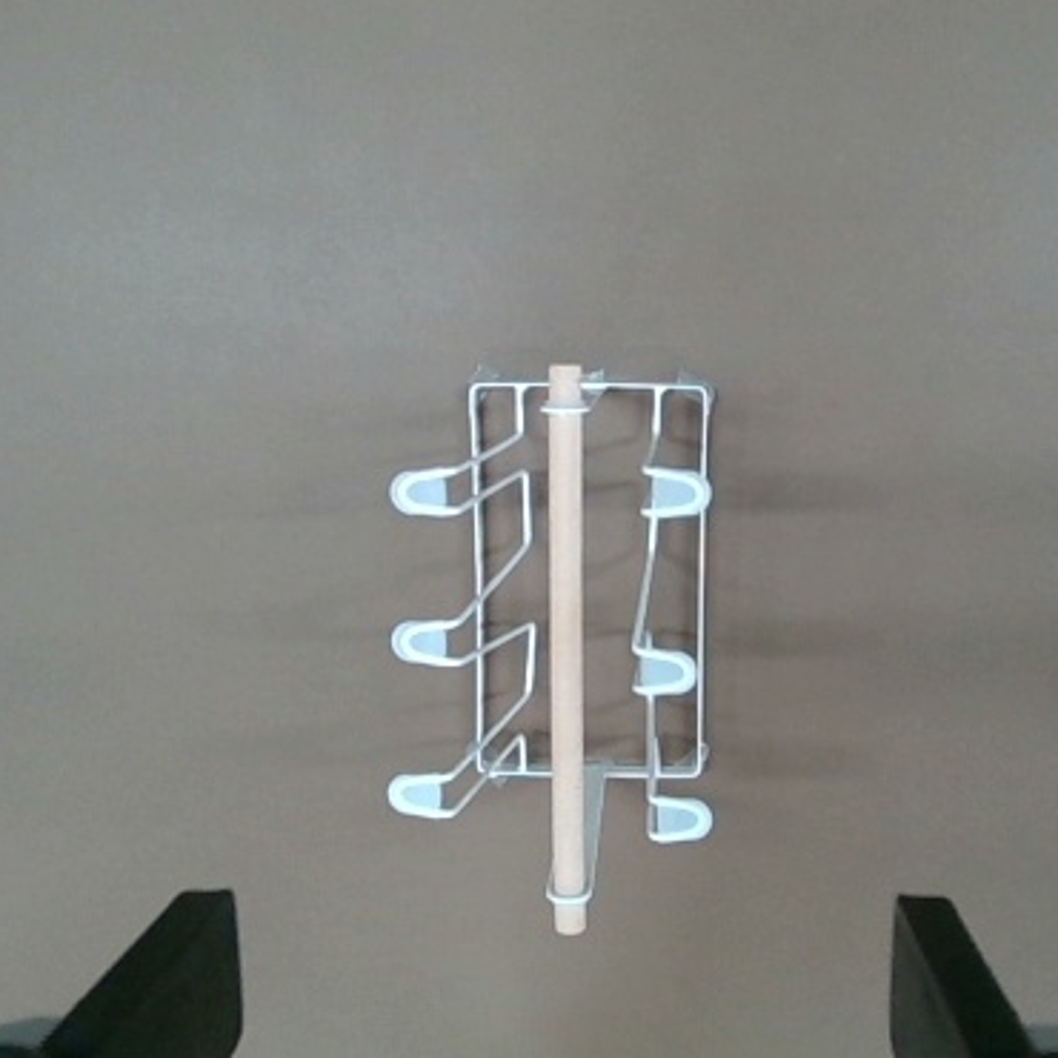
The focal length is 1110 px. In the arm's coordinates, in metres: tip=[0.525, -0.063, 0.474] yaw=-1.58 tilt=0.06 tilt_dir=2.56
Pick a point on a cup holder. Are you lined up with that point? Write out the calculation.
Cup holder: pixel (561, 630)
Where the gripper would land: (643, 542)
Error right in the image ≈ -0.030 m
Error up in the image ≈ -0.014 m
Image right, in the arm's axes = (cos(yaw), sin(yaw)) = (cos(-1.58), sin(-1.58)) = (-0.009, -1.000)
Image up, in the arm's axes = (-sin(yaw), cos(yaw)) = (1.000, -0.009)
Move = error right * image right + error up * image up = -0.030 * (-0.009, -1.000) + (-0.014) * (1.000, -0.009) = (-0.014, 0.030) m
Goal = tip + move = (0.525, -0.063) + (-0.014, 0.030) = (0.511, -0.033) m
Distance to move = sqrt((-0.014)^2 + 0.030^2) = 0.033 m
Lined up (within 0.02 m)? 0.033 >= 0.02, so no
